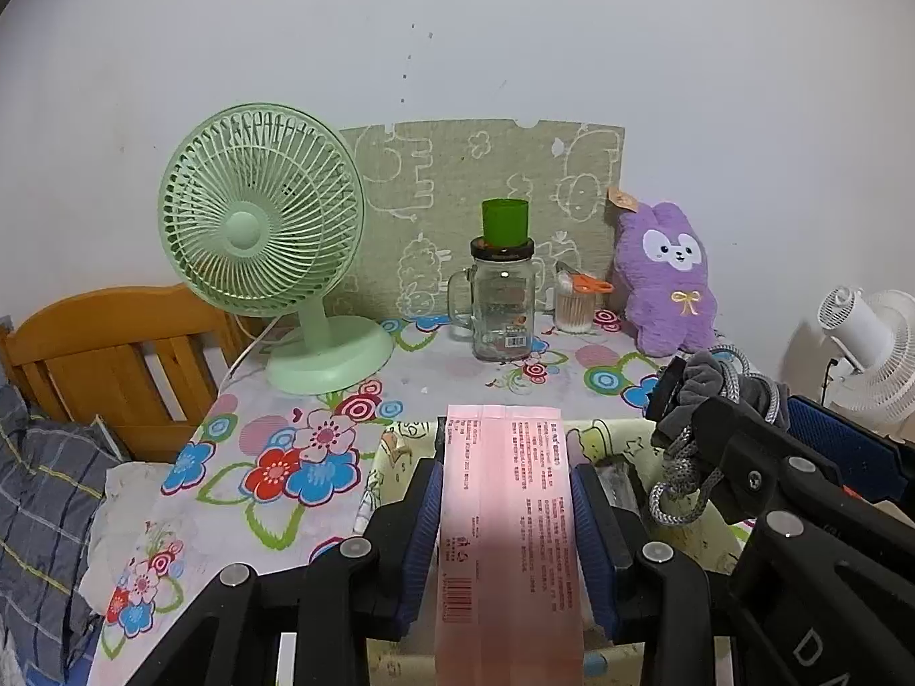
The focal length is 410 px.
### Would the mint-green desk fan mostly fit inside a crop of the image's right half?
no

### If this photo were flipped top to bottom, would the mint-green desk fan appear to the right or left of the pink plastic packet near (507, 621)?
left

### If a sheet were pulled sideways across the picture so it covered the yellow bow before the pink plastic packet near (507, 621), which side would it come from, left or right?
right

### If you ran np.fliplr on the photo, which side would the yellow bow appear on, right or left?
left

### Someone says the pink plastic packet near (507, 621) is nearer to the camera than the mint-green desk fan. Are they right?
yes

### If a loop walks image rows from top to bottom, which of the pink plastic packet near (507, 621) or the yellow bow does it hit first?
the yellow bow

